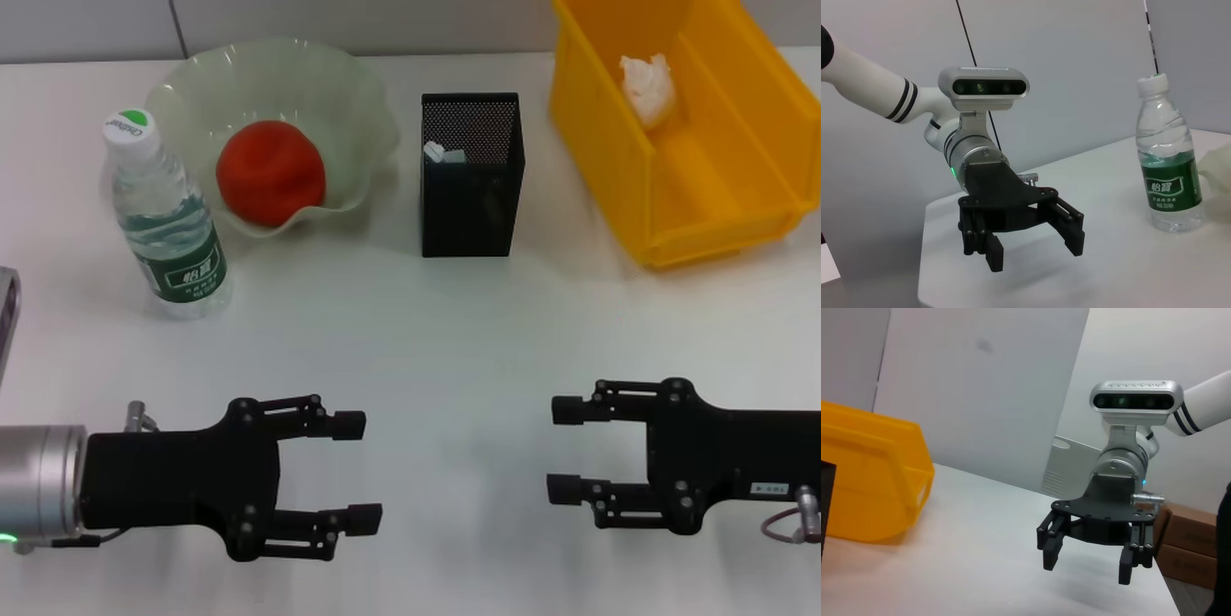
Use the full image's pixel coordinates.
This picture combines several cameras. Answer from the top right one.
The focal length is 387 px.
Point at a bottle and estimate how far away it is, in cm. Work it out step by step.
Pixel: (1167, 167)
Edge pixels: (1150, 76), (1181, 232)
Span in the image = sqrt((1181 - 1150)**2 + (232 - 76)**2) = 159 px
Actual span ~ 17.7 cm
Depth = focal length * actual span / span in the image = 387 * 17.7 / 159 = 43.1 cm
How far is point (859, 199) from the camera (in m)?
0.827
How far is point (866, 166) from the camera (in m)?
0.816
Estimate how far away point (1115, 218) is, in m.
0.523
